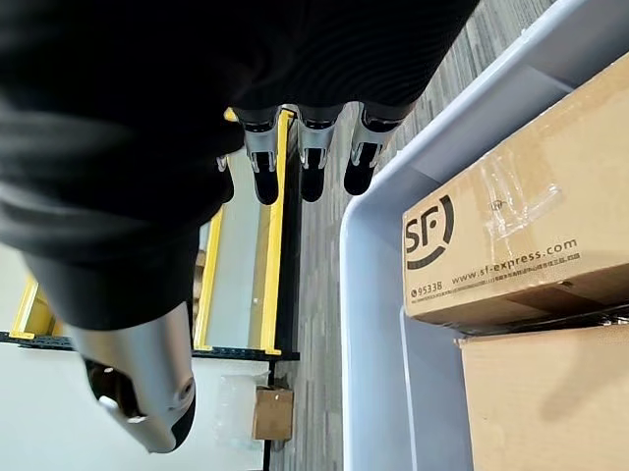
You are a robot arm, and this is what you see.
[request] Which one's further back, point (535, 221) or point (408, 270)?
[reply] point (408, 270)
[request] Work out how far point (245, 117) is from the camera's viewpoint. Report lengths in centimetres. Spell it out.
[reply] twelve centimetres
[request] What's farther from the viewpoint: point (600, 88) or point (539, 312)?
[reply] point (539, 312)
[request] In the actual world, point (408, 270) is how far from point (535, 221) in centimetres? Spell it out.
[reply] eleven centimetres
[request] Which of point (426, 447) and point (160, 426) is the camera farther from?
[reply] point (426, 447)
